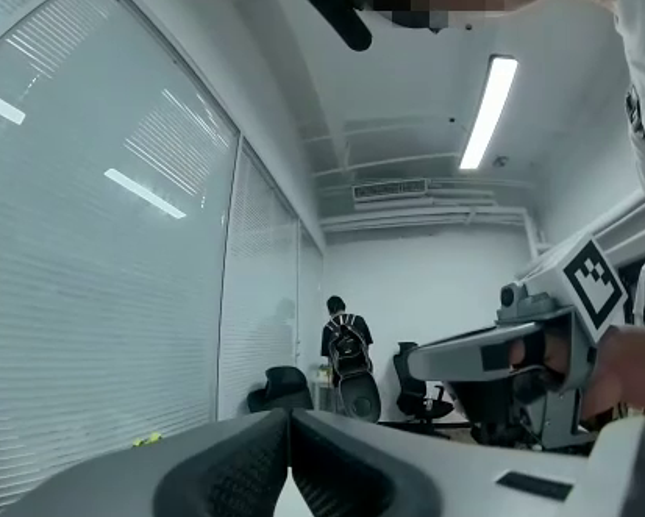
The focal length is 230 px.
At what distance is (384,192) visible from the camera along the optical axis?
277.0cm

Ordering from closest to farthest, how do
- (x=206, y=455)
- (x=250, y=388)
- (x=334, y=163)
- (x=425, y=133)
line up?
(x=206, y=455)
(x=250, y=388)
(x=425, y=133)
(x=334, y=163)

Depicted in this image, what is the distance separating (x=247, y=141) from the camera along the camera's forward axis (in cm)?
135.6

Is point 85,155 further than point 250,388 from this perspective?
No

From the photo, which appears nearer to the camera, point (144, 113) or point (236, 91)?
point (144, 113)

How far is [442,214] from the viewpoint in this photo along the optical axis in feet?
9.64

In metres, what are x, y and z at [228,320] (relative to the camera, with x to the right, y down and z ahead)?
(-0.429, 0.283, 0.992)

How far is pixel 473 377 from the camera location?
0.15 metres

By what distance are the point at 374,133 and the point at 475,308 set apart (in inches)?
97.62

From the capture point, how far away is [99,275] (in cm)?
44.1

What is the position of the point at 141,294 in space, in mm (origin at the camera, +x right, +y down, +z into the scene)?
(-536, 93, 567)

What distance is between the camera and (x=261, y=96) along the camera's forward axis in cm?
162.3

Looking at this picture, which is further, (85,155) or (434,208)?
(434,208)

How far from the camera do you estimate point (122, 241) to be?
1.723ft

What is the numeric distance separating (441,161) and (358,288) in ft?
6.52

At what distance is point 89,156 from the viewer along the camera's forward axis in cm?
42.9

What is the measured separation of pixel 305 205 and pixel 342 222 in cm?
77.9

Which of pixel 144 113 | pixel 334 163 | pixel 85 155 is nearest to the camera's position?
pixel 85 155

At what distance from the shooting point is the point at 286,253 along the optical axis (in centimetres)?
185.6

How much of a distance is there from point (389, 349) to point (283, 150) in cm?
254.9

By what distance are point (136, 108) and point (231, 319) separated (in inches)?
36.98

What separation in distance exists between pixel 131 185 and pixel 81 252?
0.879ft

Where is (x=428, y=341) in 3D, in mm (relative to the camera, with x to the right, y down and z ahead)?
(1382, 1013, 2809)
